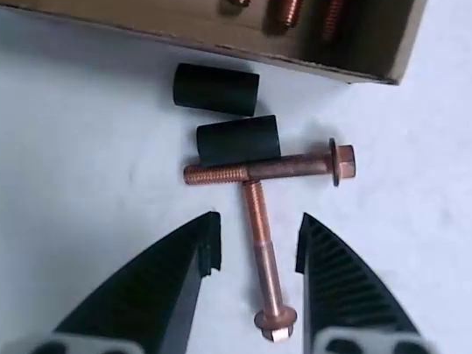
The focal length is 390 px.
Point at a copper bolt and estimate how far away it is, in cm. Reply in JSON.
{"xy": [277, 318], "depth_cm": 18.6}
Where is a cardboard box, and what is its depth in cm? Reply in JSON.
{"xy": [165, 1], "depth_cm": 16.8}
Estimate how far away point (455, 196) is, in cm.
17.7
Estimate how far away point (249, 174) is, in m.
0.171
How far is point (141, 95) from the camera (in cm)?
17.1
